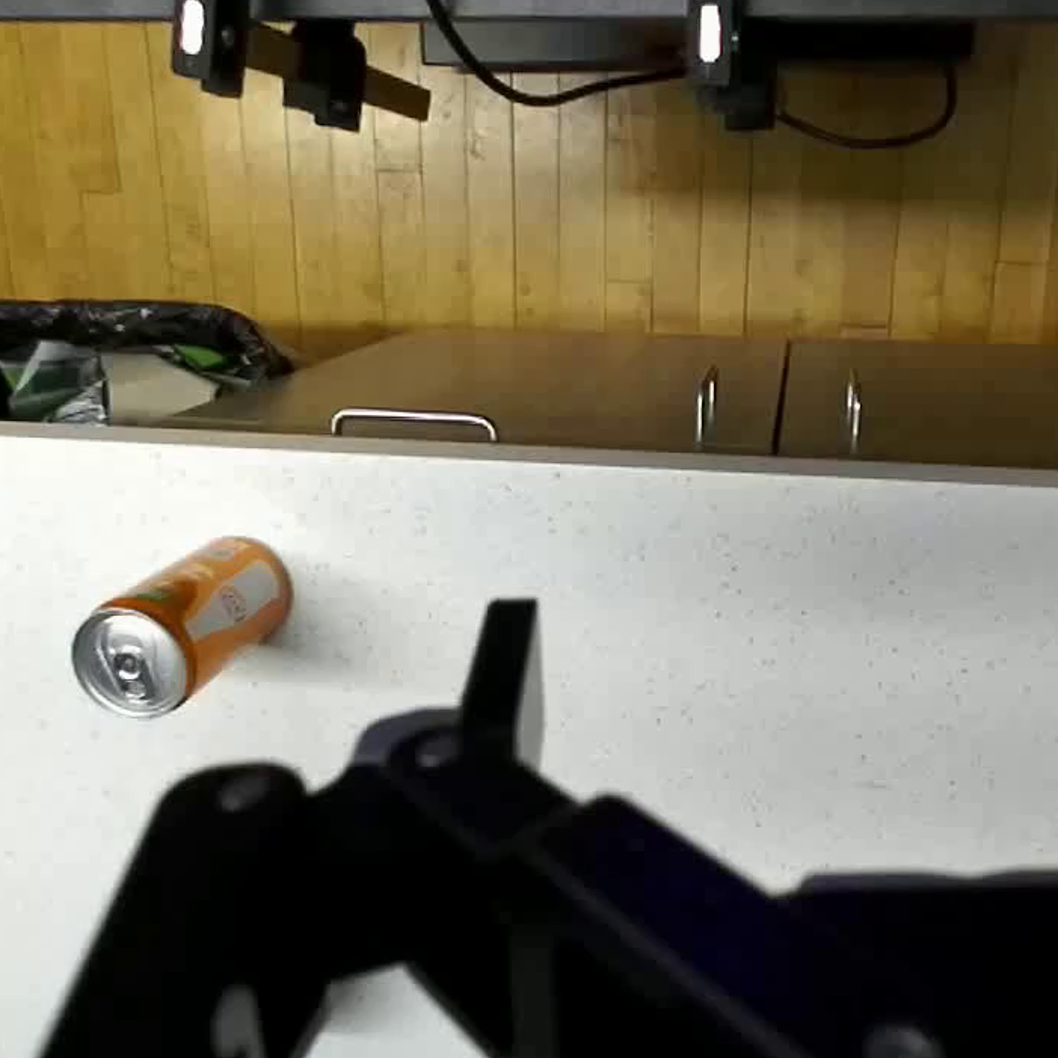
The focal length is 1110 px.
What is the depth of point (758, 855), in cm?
57.9
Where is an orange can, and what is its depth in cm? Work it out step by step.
Location: (160, 636)
Endpoints: (87, 690), (279, 562)
Size in the image = sqrt((279 - 87)**2 + (690 - 562)**2) = 231 px
Real size ~ 10.9 cm
Depth = focal length * real size / size in the image = 1110 * 10.9 / 231 = 52.4 cm
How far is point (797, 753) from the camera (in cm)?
56.0
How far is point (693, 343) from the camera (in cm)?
120.9
